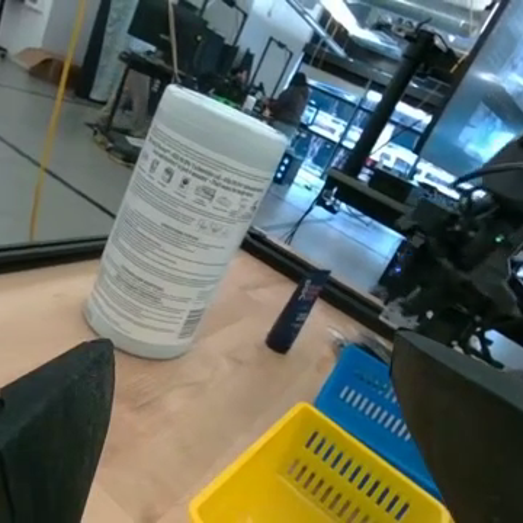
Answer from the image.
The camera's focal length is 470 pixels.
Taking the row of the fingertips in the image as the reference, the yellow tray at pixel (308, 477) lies below it.
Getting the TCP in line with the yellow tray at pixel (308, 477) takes 6.1 cm right and 19.7 cm down.
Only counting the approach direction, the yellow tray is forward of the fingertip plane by 16.3 cm.
